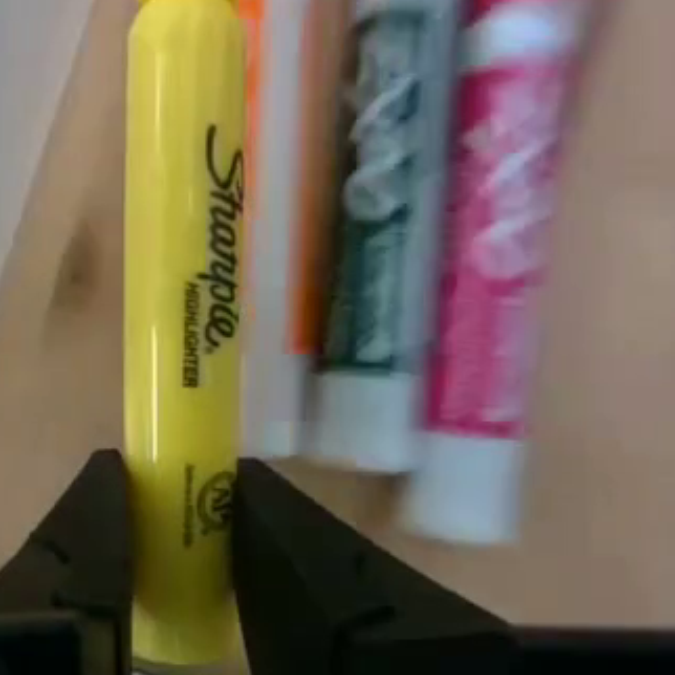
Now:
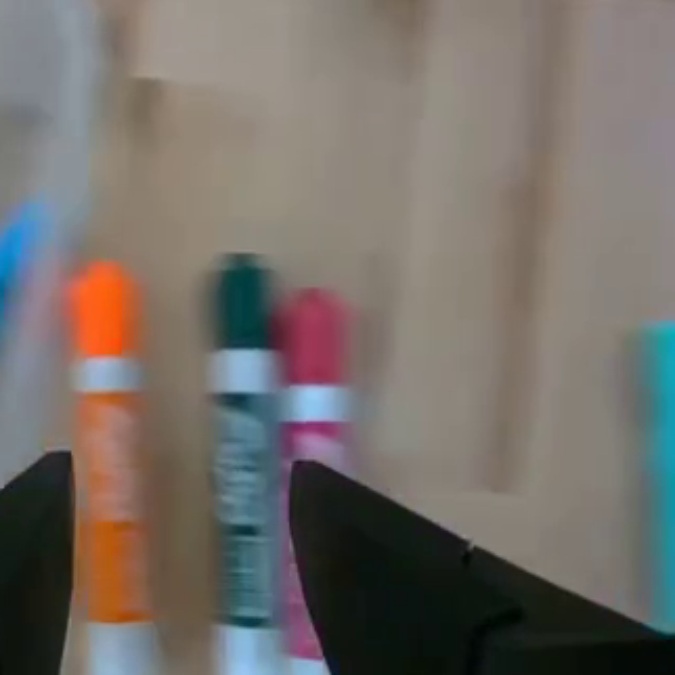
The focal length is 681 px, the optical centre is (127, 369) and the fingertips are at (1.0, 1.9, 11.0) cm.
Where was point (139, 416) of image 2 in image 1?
[265, 21]
